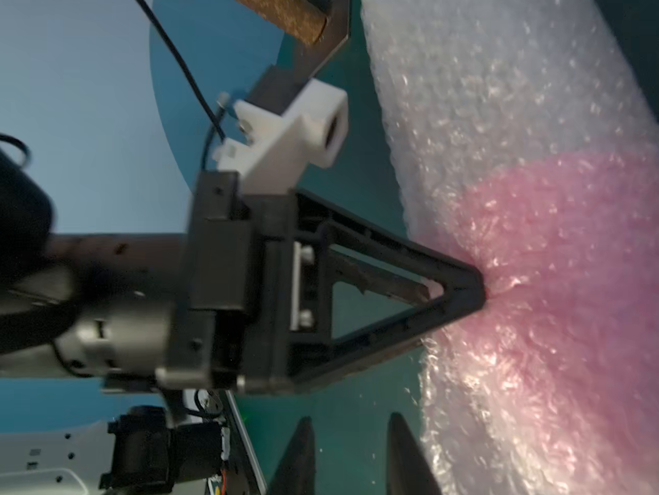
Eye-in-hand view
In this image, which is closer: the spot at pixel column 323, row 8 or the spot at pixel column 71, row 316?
spot at pixel column 71, row 316
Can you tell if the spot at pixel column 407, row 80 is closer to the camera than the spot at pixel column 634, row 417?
Nope
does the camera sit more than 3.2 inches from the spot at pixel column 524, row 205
Yep
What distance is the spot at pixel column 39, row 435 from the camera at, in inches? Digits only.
14
